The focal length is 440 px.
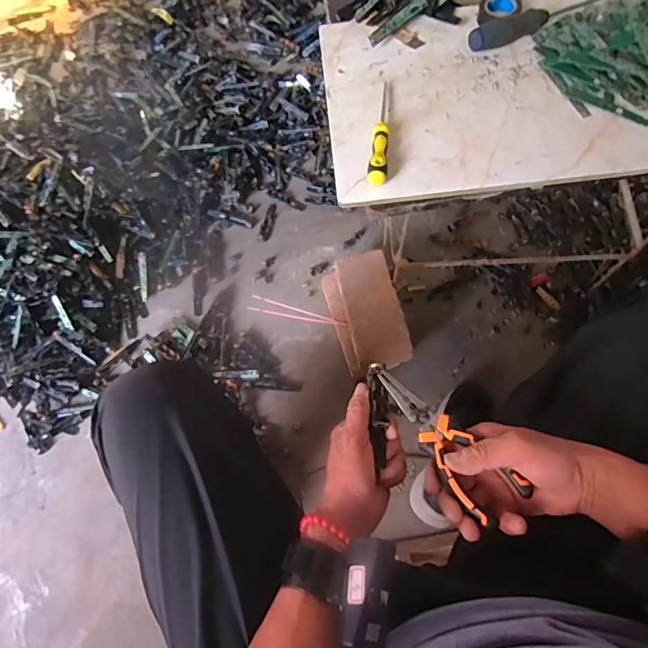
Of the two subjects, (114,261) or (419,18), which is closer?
(419,18)

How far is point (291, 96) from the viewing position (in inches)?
42.24

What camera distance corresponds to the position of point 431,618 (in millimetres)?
324

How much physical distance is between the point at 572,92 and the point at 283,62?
82.0 centimetres

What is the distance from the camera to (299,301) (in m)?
0.92

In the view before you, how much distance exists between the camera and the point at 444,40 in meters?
0.56

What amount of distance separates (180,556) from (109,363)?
63.3 cm

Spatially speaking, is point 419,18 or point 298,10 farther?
point 298,10

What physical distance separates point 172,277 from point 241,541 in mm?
698

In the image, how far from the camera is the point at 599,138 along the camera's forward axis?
19.58 inches

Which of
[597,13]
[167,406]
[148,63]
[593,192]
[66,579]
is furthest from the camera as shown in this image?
[148,63]

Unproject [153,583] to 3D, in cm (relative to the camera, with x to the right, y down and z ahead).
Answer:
(-13.8, 20.9, 35.8)

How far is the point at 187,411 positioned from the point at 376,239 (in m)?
0.68

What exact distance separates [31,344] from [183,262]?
331 mm

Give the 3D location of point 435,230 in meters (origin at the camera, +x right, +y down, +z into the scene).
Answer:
(0.244, -0.203, 0.966)

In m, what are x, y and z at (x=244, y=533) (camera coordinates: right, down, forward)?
(-0.066, 0.176, 0.372)

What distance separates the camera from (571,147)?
496mm

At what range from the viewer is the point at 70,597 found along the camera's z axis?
2.434ft

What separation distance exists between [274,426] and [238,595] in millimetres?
494

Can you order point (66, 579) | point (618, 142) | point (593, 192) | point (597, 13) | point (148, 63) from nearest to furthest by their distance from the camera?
point (618, 142)
point (597, 13)
point (66, 579)
point (593, 192)
point (148, 63)

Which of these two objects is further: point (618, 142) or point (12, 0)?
point (12, 0)

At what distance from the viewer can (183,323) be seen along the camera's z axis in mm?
911

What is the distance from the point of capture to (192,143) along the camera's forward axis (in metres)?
1.01
